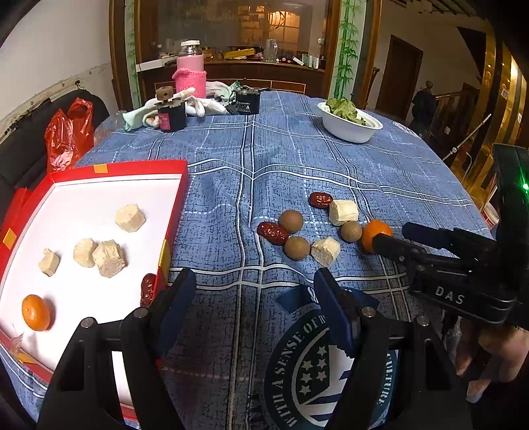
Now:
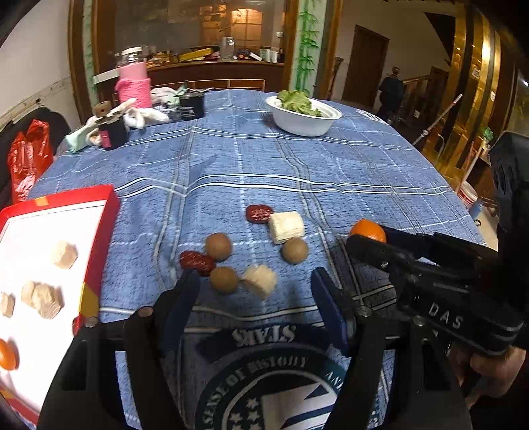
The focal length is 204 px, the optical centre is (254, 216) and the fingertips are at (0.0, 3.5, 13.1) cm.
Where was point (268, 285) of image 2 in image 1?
[335, 253]
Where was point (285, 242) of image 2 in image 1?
[343, 224]
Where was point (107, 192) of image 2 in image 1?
[182, 166]
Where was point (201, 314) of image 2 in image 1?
[283, 271]
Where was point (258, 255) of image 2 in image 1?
[320, 233]
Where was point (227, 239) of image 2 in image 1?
[300, 215]
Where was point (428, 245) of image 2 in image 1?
[446, 239]
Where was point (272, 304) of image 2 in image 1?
[333, 271]
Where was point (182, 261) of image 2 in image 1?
[261, 230]
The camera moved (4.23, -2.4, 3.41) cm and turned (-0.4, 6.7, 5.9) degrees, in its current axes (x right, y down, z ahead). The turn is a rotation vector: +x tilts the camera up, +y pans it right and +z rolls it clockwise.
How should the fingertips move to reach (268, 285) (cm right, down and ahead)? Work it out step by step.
In image 1: (335, 253)
Lens distortion: too large to triangulate
Depth ~ 13.5 cm
Right of the camera ~ 1.0 cm
Down from the camera ~ 4.8 cm
From the fingertips = (right, down, depth) - fingertips = (1.0, 4.8, 13.5) - (0.0, 3.5, 13.1) = (1.0, 1.3, 0.4) cm
Between the fingers? maybe
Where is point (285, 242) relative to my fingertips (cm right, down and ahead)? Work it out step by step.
In image 1: (343, 224)
Lens distortion: too large to triangulate
Depth ~ 17.4 cm
Right of the camera = (x - centre x) * depth / focal length = (285 - 254) * 17.4 / 204 = 2.6 cm
Down from the camera = (y - centre y) * depth / focal length = (242 - 216) * 17.4 / 204 = 2.2 cm
From the fingertips = (right, down, depth) - fingertips = (2.6, 2.2, 17.4) - (0.0, 3.5, 13.1) = (2.6, -1.3, 4.3) cm
Between the fingers? no
